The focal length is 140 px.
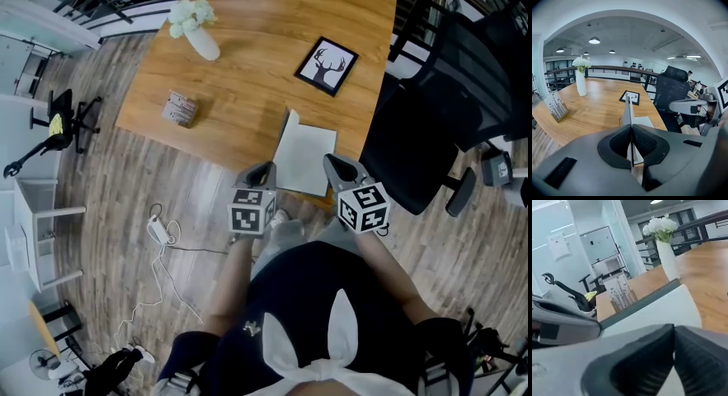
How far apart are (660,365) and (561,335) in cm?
13.1

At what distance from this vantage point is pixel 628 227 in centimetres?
298.6

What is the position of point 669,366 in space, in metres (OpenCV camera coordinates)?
(0.027, 0.052, 0.108)

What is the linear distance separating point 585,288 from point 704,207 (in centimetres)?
574.2

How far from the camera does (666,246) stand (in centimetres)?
59.5

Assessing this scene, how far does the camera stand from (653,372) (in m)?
0.094

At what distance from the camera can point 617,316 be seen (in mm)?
218

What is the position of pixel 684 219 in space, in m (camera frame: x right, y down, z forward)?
(2.144, -3.164, 5.001)

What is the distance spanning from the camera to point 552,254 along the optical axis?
9.517ft

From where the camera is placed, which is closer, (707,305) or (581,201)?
(707,305)

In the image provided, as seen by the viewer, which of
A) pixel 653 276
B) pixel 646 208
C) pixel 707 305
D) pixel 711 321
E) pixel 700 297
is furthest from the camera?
pixel 646 208

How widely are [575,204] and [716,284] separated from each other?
3597 mm

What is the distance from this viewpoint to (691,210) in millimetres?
4916

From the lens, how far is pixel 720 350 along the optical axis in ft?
0.228

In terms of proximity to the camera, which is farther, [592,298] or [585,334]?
[592,298]

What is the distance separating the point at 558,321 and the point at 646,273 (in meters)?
0.843

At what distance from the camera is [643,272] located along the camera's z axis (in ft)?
10.971

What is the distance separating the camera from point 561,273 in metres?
3.029

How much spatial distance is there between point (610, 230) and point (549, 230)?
4.917ft

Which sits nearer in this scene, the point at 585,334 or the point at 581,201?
the point at 585,334

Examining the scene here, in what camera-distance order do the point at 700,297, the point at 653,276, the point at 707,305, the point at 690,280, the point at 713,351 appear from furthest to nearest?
the point at 653,276 → the point at 690,280 → the point at 700,297 → the point at 707,305 → the point at 713,351

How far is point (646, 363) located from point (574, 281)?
10.764 ft

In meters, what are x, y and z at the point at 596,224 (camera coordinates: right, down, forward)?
(-0.930, -1.793, 3.428)
